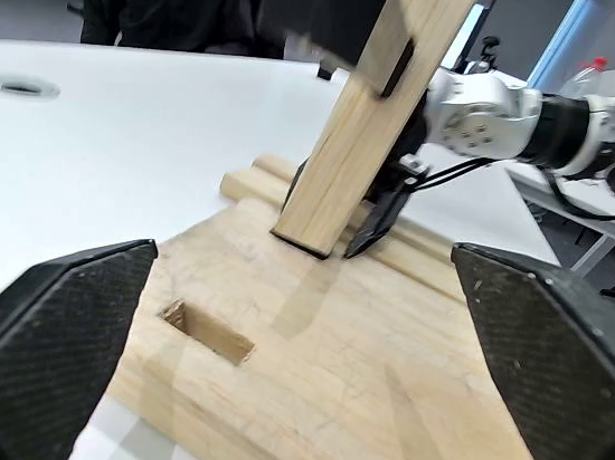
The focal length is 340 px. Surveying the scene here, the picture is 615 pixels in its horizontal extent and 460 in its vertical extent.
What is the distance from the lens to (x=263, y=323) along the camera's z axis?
0.150 meters

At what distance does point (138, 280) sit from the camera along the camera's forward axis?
9.2 centimetres

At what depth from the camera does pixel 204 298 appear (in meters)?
0.153

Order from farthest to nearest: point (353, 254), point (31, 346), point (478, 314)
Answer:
point (353, 254), point (478, 314), point (31, 346)

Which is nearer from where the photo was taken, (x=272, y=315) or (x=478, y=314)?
(x=478, y=314)

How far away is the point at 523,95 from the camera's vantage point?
0.907 ft

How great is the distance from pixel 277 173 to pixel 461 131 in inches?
6.23

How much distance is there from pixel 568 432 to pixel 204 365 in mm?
109

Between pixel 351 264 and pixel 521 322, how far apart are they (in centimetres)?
15.2

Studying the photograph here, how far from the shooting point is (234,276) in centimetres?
17.2

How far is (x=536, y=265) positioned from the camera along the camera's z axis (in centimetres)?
6.7

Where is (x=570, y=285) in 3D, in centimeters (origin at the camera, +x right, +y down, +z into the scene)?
(4.8, 1.0, 6.1)

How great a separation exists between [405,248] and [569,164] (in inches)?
6.35

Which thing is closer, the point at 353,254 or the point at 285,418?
the point at 285,418

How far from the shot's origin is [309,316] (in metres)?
0.163

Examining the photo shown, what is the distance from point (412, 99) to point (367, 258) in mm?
106

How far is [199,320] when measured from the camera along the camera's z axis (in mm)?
149

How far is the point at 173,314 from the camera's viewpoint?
0.471 feet

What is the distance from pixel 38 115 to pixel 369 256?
0.300m

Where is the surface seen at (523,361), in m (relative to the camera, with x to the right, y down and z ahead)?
(0.044, 0.027, 0.068)

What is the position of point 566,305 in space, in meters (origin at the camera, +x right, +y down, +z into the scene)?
(0.046, 0.014, 0.060)

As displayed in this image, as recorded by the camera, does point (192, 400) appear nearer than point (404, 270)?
Yes

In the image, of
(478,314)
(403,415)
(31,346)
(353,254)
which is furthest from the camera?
(353,254)
